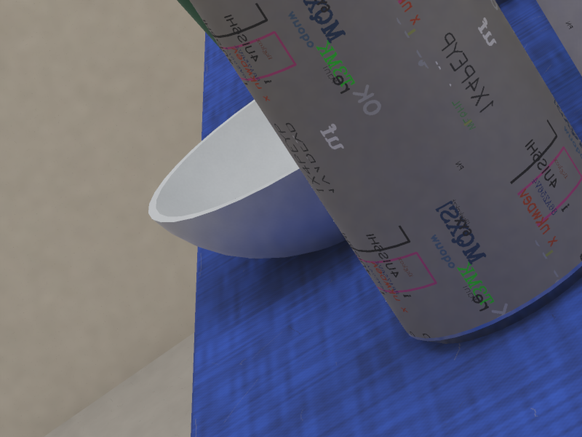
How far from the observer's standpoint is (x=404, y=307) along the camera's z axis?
20.94 inches

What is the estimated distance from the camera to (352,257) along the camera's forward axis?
0.643m

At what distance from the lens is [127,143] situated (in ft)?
11.758

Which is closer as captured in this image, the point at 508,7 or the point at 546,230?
the point at 546,230

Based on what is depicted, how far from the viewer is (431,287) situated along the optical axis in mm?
520

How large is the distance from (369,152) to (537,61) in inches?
8.71

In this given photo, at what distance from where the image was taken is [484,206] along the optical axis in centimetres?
50.8

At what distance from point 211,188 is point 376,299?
132mm

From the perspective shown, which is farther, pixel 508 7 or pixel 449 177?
pixel 508 7

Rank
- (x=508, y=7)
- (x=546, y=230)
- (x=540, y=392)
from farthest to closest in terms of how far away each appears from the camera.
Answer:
(x=508, y=7) > (x=546, y=230) > (x=540, y=392)

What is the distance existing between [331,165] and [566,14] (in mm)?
74

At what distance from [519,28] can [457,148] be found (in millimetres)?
270

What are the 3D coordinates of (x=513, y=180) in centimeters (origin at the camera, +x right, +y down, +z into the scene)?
(5.6, -1.0, 50.9)

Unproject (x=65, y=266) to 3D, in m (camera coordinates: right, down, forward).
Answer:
(-0.397, 0.084, 3.600)

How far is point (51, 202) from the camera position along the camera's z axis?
357.4cm

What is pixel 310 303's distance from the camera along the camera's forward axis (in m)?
0.628

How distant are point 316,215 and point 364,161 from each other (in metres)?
0.127

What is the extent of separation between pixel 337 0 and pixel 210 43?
60.5 centimetres

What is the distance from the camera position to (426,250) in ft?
1.687

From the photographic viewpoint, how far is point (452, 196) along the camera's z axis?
50.7cm

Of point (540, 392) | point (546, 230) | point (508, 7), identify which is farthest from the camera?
point (508, 7)

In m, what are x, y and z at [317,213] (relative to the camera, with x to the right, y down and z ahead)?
(0.008, -0.002, 0.632)
